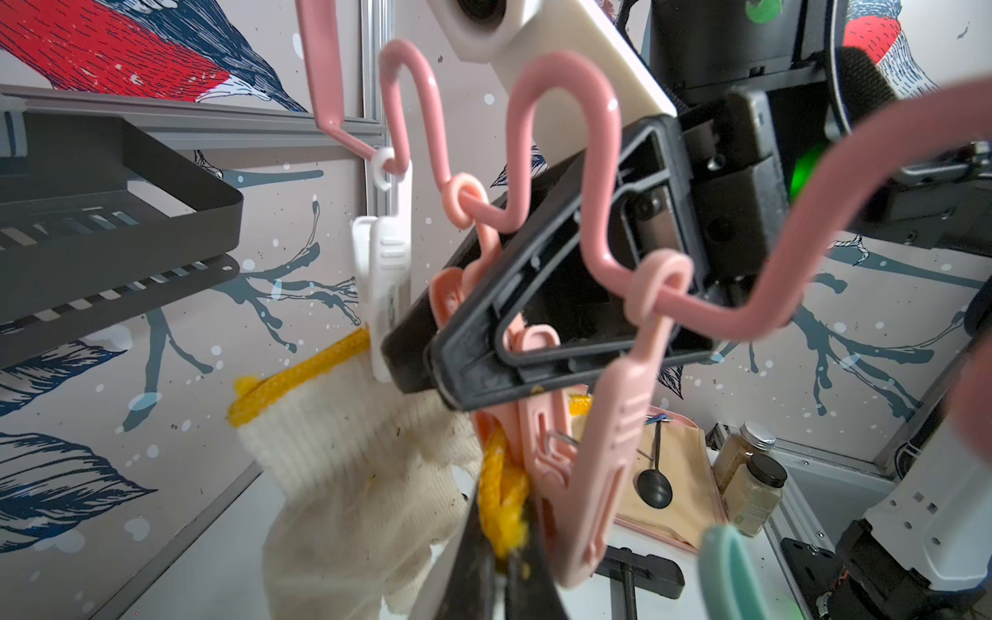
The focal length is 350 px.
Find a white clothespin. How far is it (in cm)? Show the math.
Location: (380, 235)
Endpoints: (357, 272), (410, 272)
Span in pixels = 410 − 357 = 53 px
True span ≈ 1.6 cm
Distance from the camera = focal length × true span / span in pixels = 350 × 1.6 / 53 = 10.6 cm
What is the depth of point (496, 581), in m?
0.07
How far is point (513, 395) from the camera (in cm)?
7.9
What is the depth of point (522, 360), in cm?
7.9
